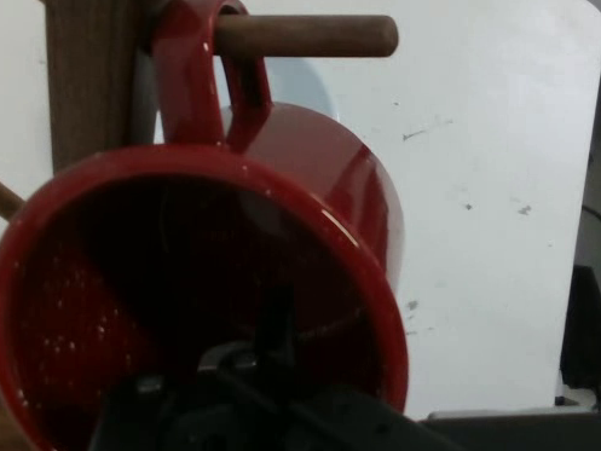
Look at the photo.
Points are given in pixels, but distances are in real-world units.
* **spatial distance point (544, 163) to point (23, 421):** 48.5cm
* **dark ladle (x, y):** Not visible
